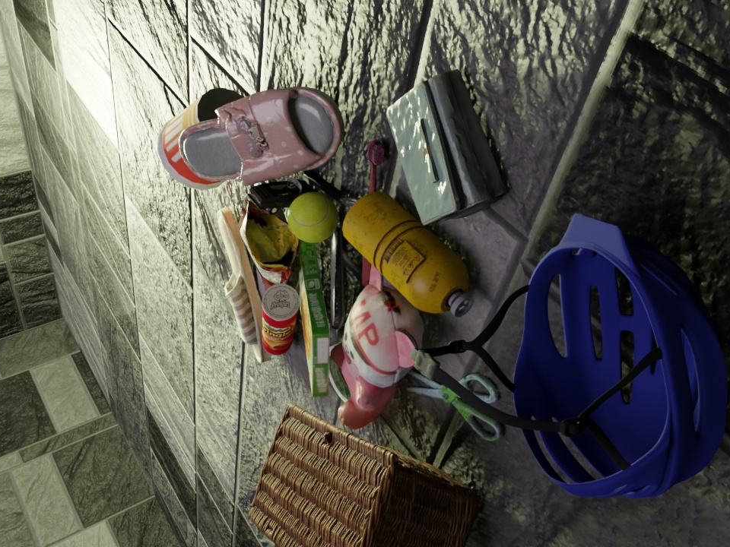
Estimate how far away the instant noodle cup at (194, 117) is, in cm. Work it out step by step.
Opposite edges: (215, 88), (192, 188)
Actual size across the view ~ 15.2 cm
Size in the image = sqrt((215 - 192)**2 + (188 - 88)**2) = 103 px
Focal length ~ 700 px
Depth = focal length * actual size / size in the image = 700 * 15.2 / 103 = 103.3 cm
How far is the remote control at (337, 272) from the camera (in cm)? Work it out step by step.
Opposite edges: (337, 228), (337, 329)
Actual size across the view ~ 12.8 cm
Size in the image = 329 - 228 = 101 px
Depth = focal length * actual size / size in the image = 700 * 12.8 / 101 = 88.7 cm
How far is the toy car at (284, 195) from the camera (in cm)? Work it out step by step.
Opposite edges: (250, 201), (313, 188)
Actual size across the view ~ 8.5 cm
Size in the image = sqrt((313 - 250)**2 + (201 - 188)**2) = 64 px
Depth = focal length * actual size / size in the image = 700 * 8.5 / 64 = 93.0 cm
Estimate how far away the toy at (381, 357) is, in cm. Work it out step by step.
Opposite edges: (400, 295), (342, 424)
Actual size across the view ~ 17.1 cm
Size in the image = sqrt((400 - 342)**2 + (424 - 295)**2) = 141 px
Depth = focal length * actual size / size in the image = 700 * 17.1 / 141 = 84.9 cm
